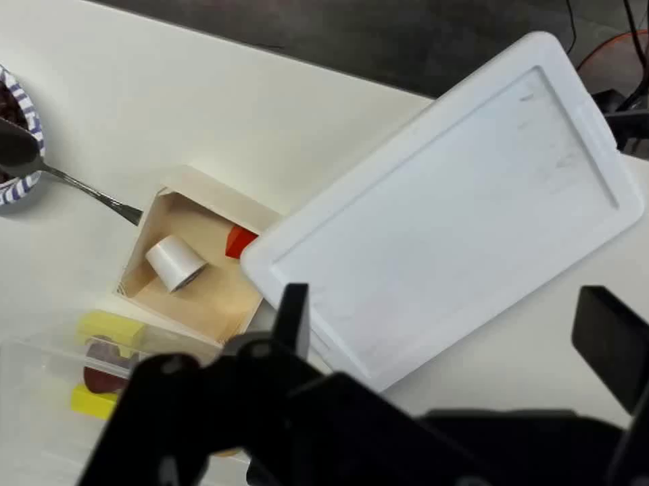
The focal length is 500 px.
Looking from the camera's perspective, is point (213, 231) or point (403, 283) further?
point (213, 231)

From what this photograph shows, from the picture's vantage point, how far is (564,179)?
43.3 cm

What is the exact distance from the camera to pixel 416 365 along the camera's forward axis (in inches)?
19.10

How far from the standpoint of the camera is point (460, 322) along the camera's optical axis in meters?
0.47

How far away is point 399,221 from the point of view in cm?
44.0

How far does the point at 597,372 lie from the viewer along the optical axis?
14.2 centimetres

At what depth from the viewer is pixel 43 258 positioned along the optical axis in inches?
22.26

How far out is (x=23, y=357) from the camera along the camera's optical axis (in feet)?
1.74

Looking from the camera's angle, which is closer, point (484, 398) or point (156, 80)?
point (156, 80)

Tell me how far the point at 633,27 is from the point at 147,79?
1104 millimetres

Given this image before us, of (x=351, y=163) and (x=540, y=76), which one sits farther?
(x=351, y=163)

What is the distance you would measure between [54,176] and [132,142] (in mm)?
98

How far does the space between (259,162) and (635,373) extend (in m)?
0.41

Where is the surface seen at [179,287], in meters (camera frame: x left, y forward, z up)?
(0.144, 0.500, -0.045)

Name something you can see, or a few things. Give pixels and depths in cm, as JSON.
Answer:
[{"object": "red block", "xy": [241, 240], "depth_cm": 48.4}, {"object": "white cylinder", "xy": [174, 262], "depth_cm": 48.4}, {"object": "white lid", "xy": [453, 223], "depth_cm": 44.3}, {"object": "wooden box", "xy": [223, 195], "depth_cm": 48.4}, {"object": "tote", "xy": [40, 418], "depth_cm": 60.8}, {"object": "desk", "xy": [291, 134], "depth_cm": 47.9}]

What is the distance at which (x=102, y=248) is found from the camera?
1.800 feet

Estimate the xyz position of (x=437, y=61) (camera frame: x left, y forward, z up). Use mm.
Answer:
(-275, 1196, 441)

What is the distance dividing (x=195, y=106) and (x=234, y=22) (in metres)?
0.87
